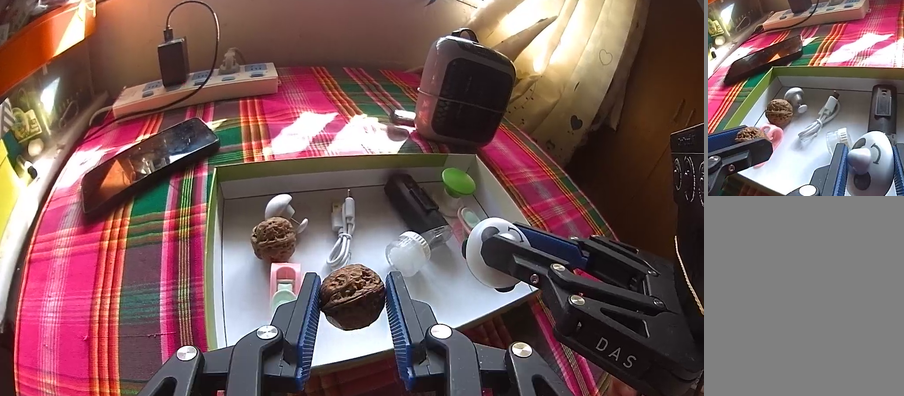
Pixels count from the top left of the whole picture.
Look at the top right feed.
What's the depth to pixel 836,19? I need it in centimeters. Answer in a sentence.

The camera is separated from pixel 836,19 by 41.1 centimeters.

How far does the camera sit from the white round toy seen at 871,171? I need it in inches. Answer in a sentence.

The camera is separated from the white round toy seen at 871,171 by 4.1 inches.

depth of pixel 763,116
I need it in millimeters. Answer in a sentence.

Pixel 763,116 is at a depth of 270 millimeters.

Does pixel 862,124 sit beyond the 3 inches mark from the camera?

yes

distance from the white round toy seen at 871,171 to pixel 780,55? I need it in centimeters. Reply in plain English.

Straight-line distance, the white round toy seen at 871,171 to pixel 780,55: 28.9 centimeters.

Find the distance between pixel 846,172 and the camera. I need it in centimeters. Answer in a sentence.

The depth of pixel 846,172 is 10.6 centimeters.

